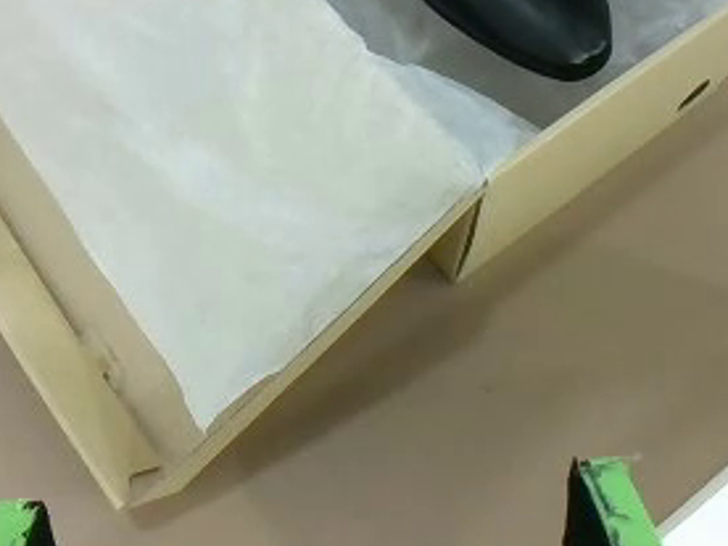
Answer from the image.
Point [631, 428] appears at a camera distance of 444 millimetres.
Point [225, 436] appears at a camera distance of 425 millimetres.
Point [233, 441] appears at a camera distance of 466 millimetres.
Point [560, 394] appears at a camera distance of 458 millimetres.
